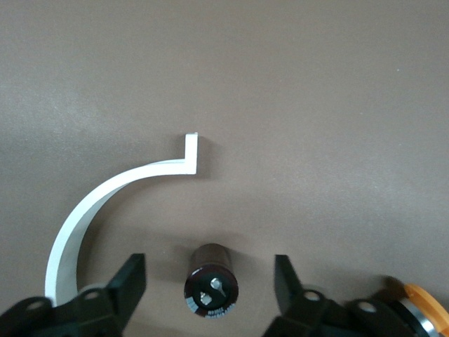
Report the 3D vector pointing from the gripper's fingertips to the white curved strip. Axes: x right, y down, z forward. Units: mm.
(-93, 12, 5)
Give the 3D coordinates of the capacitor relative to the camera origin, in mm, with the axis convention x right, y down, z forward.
(-8, 64, 148)
